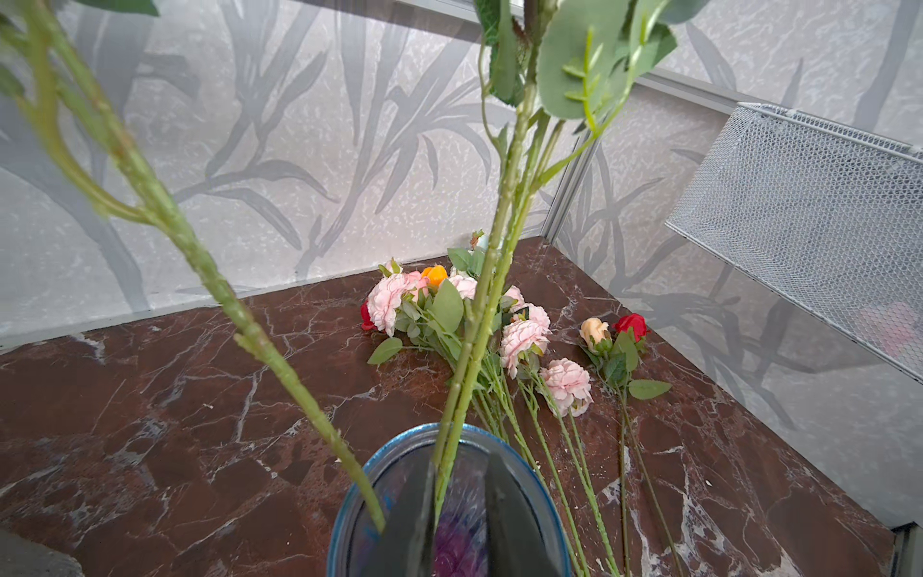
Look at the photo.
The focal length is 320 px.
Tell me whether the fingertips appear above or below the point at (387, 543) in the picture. above
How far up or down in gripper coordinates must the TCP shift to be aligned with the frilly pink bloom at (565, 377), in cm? down by 21.1 cm
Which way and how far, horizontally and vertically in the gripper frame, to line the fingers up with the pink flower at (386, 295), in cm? left by 9.0 cm and down by 10.6 cm
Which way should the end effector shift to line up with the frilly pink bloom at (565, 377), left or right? right
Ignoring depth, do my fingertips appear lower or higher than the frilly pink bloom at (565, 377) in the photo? lower
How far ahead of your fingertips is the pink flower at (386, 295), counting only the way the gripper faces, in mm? approx. 305 mm
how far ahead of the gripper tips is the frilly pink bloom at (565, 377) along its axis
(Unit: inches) approx. 10.9 in
